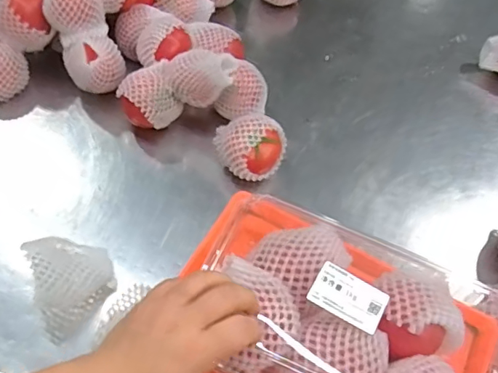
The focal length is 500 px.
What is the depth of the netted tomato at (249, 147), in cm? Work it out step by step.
Opposite edges: (213, 144), (286, 144)
Physical size ~ 9.9 cm
Size in pixels = 286 - 213 = 73 px
Depth = focal length * physical size / size in pixels = 500 * 9.9 / 73 = 67.8 cm
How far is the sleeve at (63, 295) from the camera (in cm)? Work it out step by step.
Opposite edges: (40, 238), (65, 340)
Physical size ~ 12.3 cm
Size in pixels = sqrt((65 - 40)**2 + (340 - 238)**2) = 105 px
Depth = focal length * physical size / size in pixels = 500 * 12.3 / 105 = 58.6 cm
